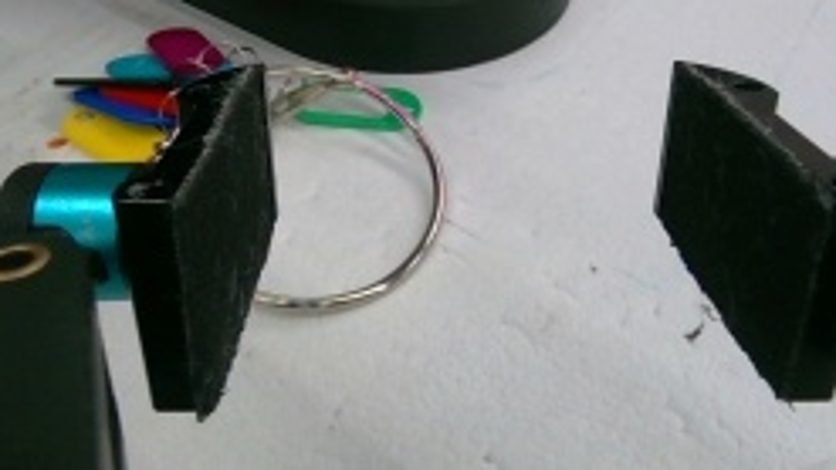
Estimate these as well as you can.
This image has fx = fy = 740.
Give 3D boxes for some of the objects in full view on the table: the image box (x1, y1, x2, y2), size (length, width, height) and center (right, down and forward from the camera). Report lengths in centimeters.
- silver metal ring: [254, 68, 447, 311], [9.6, 5.6, 1.7], [-2.1, -2.2, 23.1] cm

